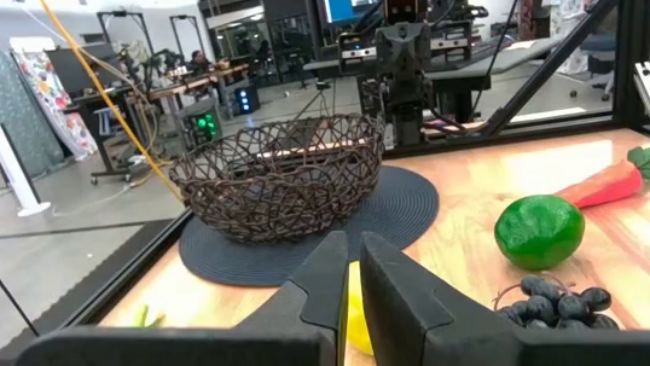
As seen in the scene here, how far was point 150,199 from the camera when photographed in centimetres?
355.4

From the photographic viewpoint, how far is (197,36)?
5.494m

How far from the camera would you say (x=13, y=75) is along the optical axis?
14.735ft

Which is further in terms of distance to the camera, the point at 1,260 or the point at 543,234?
the point at 1,260

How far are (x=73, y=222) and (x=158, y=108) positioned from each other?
2102 millimetres

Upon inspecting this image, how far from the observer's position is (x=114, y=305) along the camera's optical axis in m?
0.440

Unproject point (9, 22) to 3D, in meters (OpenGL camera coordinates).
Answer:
(-3.932, 2.000, -4.728)

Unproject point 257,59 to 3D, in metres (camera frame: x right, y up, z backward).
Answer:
(-0.941, 1.723, -5.454)

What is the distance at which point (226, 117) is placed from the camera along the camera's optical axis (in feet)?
17.844

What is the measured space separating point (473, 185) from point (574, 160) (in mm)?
161

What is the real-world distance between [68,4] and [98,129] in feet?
6.116

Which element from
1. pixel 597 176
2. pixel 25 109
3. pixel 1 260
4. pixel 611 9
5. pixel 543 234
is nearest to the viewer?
pixel 543 234

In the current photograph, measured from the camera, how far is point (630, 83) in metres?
0.640

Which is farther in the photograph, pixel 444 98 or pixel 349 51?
pixel 444 98

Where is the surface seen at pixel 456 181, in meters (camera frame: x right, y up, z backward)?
(0.195, 0.002, -0.589)

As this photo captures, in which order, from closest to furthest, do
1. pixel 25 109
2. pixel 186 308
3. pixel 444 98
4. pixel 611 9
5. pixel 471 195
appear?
1. pixel 186 308
2. pixel 471 195
3. pixel 611 9
4. pixel 444 98
5. pixel 25 109

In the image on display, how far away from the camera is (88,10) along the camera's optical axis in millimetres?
5049

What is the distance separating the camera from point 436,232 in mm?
464

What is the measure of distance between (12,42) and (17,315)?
4261 millimetres

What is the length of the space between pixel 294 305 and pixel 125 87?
16.346 ft

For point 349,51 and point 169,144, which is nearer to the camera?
point 349,51

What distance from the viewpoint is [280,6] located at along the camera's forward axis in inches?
203.48

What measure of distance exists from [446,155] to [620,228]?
32.7cm
